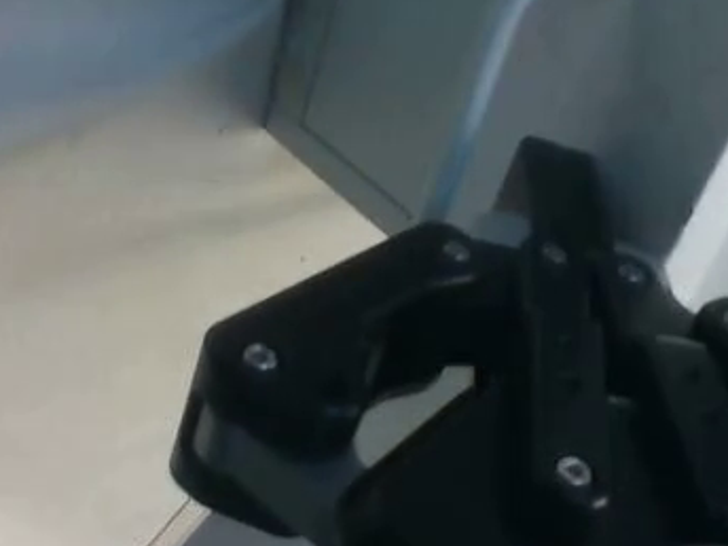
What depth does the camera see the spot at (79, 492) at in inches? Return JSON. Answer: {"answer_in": 25.3}
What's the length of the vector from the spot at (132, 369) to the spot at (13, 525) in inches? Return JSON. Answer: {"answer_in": 3.9}
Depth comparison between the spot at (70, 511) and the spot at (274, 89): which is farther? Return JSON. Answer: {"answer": "spot at (70, 511)"}
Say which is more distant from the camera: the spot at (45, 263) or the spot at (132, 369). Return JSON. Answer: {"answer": "spot at (132, 369)"}
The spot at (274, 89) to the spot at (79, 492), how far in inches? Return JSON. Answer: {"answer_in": 9.1}
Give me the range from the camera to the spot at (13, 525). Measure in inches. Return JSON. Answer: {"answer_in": 24.4}
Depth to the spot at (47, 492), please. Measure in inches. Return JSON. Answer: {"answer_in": 24.5}
